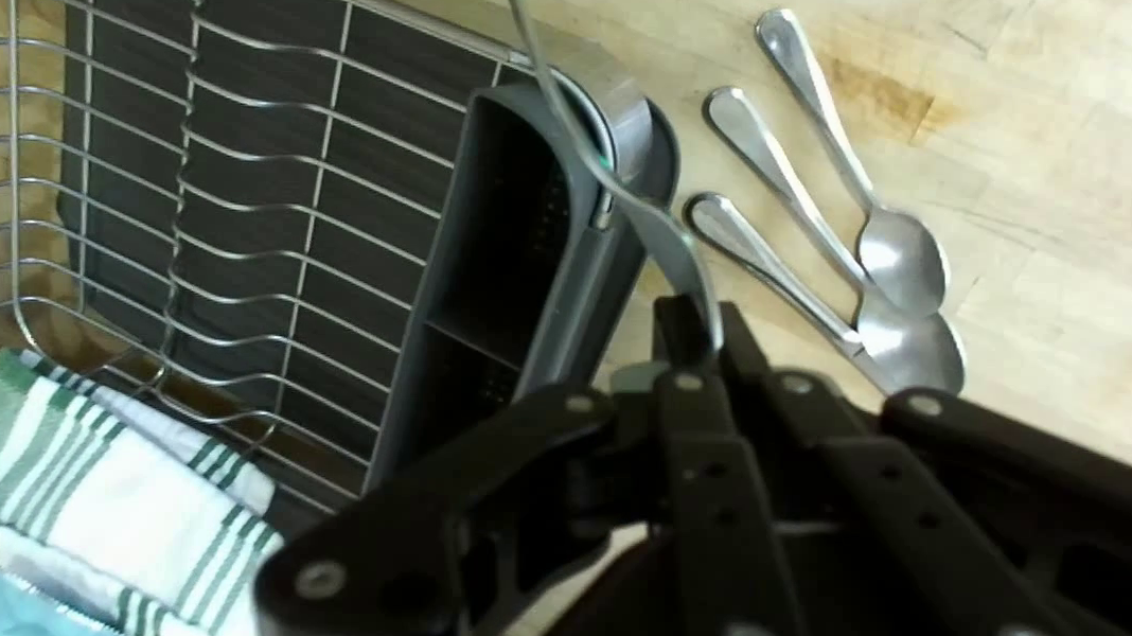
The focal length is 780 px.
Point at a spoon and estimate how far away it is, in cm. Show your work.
Position in the image: (901, 257)
Endpoints: (756, 26), (935, 310)
Apparent span = √((935 - 756)² + (310 - 26)²) = 336 px
Physical span ≈ 16.8 cm
Distance = focal length · physical span / apparent span = 780 · 16.8 / 336 = 39.0 cm
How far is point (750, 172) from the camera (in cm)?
40.6
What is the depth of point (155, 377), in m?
0.529
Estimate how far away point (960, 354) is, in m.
0.387
